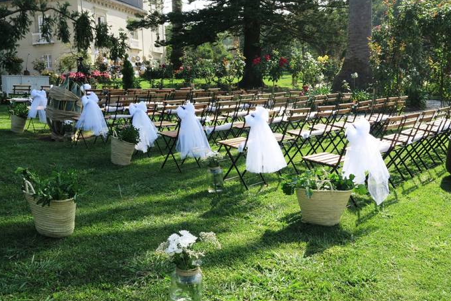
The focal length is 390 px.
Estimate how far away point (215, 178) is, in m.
5.195
